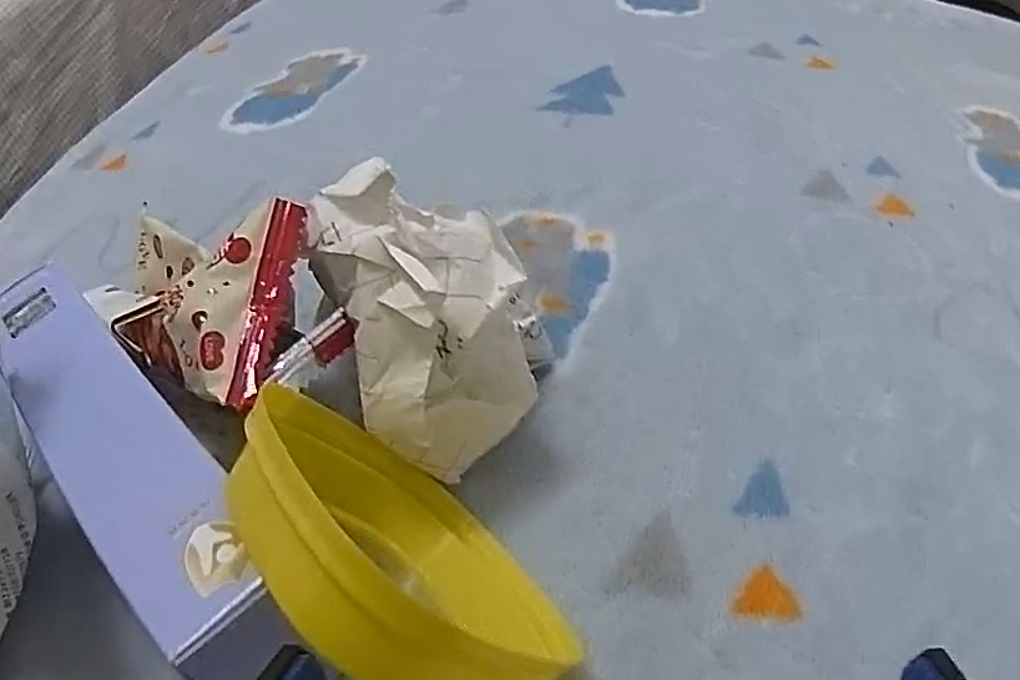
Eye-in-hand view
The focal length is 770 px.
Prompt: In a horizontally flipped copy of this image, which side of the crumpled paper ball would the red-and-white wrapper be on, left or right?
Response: right

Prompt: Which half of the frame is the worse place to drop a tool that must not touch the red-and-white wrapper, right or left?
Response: left

